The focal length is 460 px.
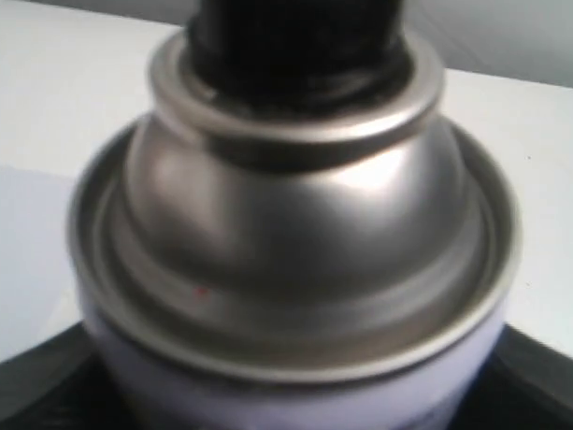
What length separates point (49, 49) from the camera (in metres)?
0.41

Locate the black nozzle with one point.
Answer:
[294,28]

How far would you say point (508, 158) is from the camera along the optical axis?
35.2cm

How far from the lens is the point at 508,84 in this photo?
1.295 feet

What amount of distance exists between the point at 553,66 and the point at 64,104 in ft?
1.53

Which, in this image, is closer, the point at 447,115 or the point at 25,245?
the point at 25,245

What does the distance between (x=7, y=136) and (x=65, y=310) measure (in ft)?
0.54

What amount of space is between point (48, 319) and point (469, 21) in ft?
1.47

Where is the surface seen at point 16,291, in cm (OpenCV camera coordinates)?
(-16.9, 4.8, 29.3)

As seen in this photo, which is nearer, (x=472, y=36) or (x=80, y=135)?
(x=80, y=135)

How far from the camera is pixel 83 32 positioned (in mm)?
426

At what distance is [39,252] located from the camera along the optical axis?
307 mm

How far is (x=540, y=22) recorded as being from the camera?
0.43 metres

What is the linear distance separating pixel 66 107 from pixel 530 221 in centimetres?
36.5

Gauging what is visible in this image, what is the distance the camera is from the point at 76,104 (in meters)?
0.38

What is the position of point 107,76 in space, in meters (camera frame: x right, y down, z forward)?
(-0.155, -0.120, 0.396)

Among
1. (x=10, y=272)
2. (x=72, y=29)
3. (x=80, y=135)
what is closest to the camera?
(x=10, y=272)

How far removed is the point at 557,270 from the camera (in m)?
0.30
